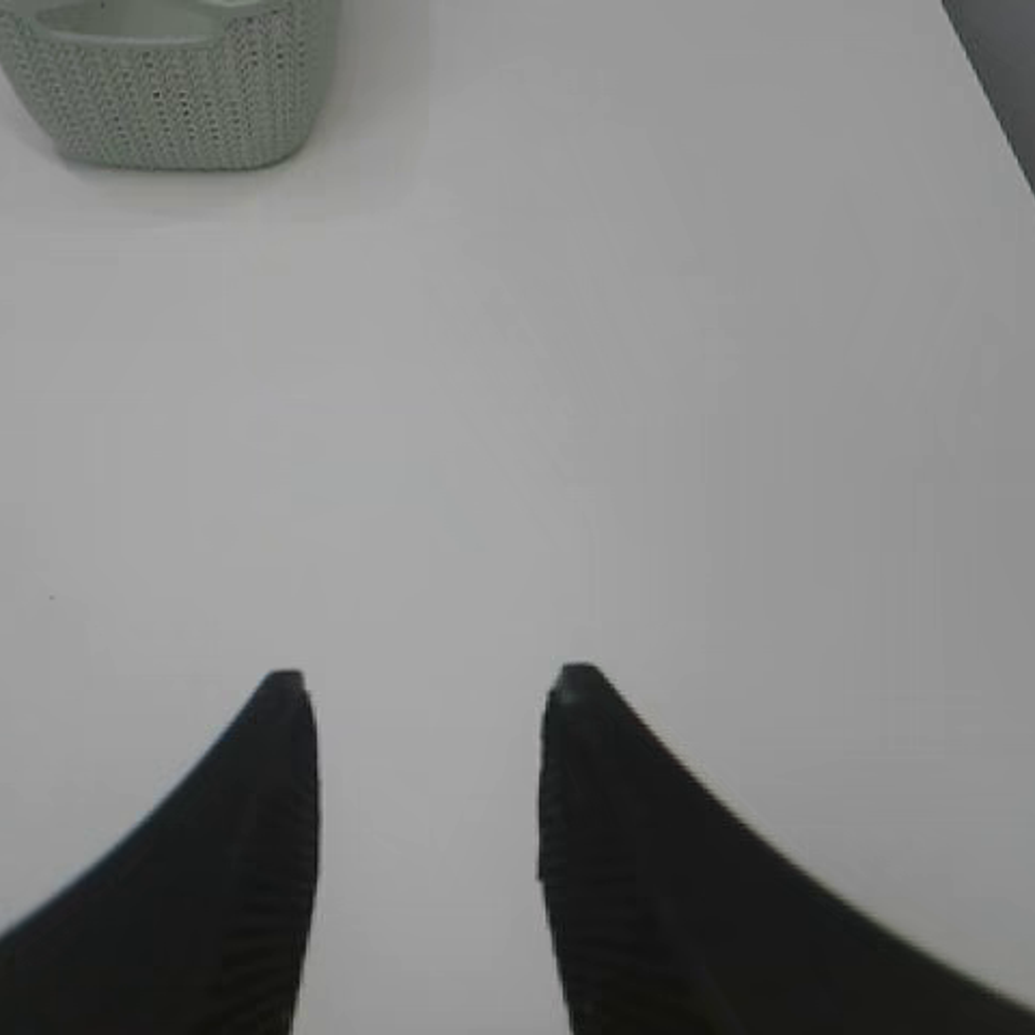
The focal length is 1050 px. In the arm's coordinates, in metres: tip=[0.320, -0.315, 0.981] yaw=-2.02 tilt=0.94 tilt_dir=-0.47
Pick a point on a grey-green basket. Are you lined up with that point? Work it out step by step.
Grey-green basket: at (143, 85)
Spot straight below the gripper: (398, 930)
Error right in the picture ≈ -0.105 m
Error up in the picture ≈ 0.328 m
Picture right, in the arm's axes = (cos(yaw), sin(yaw)) = (cos(-2.02), sin(-2.02)) = (-0.434, -0.901)
Picture up, in the arm's axes = (-sin(yaw), cos(yaw)) = (0.901, -0.434)
Move = error right * picture right + error up * picture up = -0.105 * (-0.434, -0.901) + 0.328 * (0.901, -0.434) = (0.341, -0.048) m
Goal = tip + move = (0.320, -0.315) + (0.341, -0.048) = (0.661, -0.363) m
Distance to move = sqrt(0.341^2 + (-0.048)^2) = 0.344 m
Lined up (within 0.02 m)? 0.344 >= 0.02, so no
